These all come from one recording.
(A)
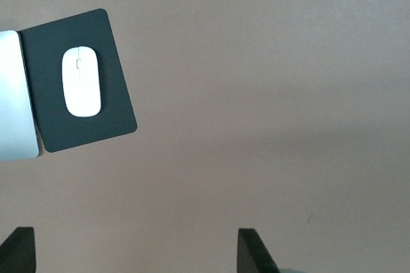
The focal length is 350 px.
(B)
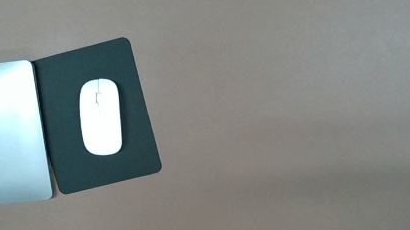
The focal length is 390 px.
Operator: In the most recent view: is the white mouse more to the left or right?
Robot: Left.
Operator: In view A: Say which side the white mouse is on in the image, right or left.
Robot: Left.
